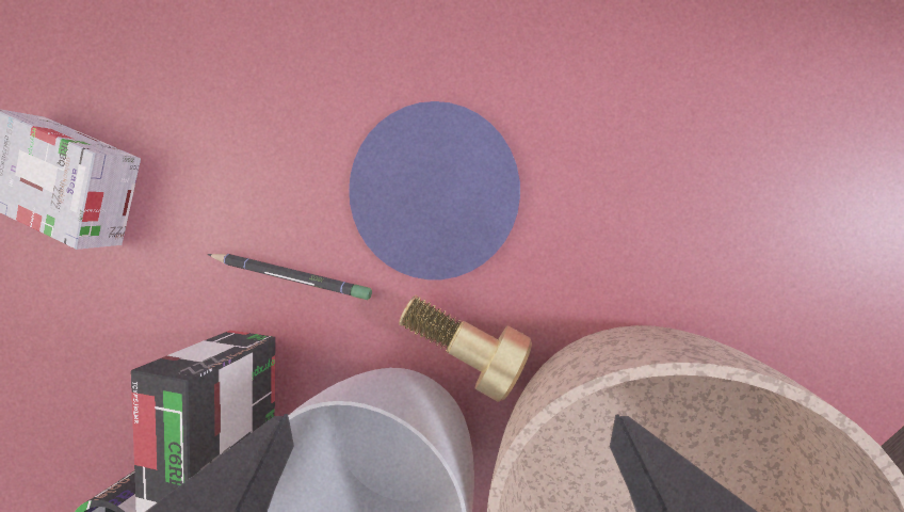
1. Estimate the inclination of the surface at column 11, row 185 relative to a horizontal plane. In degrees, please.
0 degrees.
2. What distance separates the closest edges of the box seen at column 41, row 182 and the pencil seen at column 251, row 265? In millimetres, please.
68 mm.
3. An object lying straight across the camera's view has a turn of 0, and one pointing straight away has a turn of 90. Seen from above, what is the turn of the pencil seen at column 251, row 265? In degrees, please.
11 degrees.
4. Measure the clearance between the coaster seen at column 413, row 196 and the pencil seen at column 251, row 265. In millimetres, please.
18 mm.
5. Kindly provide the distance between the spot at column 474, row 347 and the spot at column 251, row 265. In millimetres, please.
152 mm.
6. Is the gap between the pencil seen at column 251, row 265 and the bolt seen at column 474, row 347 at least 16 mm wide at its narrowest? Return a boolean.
True
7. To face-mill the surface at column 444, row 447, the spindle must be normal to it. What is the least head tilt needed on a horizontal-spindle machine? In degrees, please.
1 degree.
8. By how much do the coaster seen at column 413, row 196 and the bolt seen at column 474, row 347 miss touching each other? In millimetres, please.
12 mm.
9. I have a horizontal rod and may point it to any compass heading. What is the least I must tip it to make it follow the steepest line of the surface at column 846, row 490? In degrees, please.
86 degrees.
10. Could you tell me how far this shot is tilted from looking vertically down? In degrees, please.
14 degrees.
